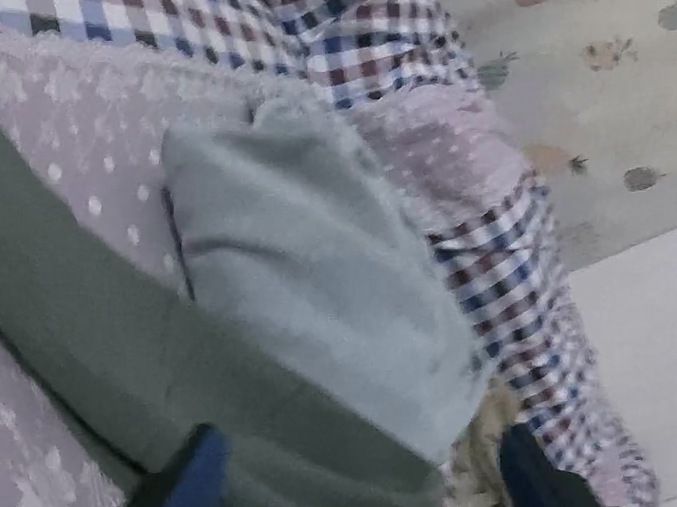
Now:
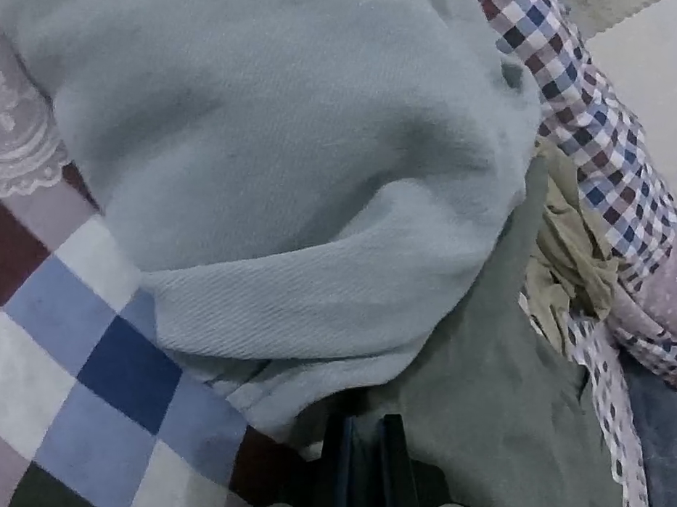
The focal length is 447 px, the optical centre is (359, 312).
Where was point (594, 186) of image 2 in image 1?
[537, 414]
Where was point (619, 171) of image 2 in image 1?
[560, 405]
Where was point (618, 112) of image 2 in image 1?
[573, 354]
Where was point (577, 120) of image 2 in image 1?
[534, 361]
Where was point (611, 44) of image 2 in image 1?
[592, 281]
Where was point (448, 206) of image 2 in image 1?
[404, 490]
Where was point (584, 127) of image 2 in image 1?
[538, 367]
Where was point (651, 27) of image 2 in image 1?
[630, 267]
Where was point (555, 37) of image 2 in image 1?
[532, 293]
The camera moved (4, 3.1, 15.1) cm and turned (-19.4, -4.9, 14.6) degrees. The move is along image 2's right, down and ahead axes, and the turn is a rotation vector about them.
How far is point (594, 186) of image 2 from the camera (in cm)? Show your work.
In image 1: (537, 414)
Lens distortion: too large to triangulate
Estimated depth ≈ 62.4 cm
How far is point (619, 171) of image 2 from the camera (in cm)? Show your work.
In image 1: (560, 405)
Lens distortion: too large to triangulate
Estimated depth ≈ 60.4 cm
